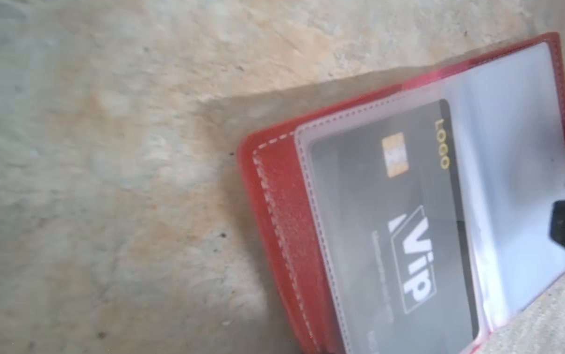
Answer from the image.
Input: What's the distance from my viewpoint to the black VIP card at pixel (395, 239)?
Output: ~9.5 cm
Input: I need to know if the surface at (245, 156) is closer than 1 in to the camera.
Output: no
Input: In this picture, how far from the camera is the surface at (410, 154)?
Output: ~9.6 cm
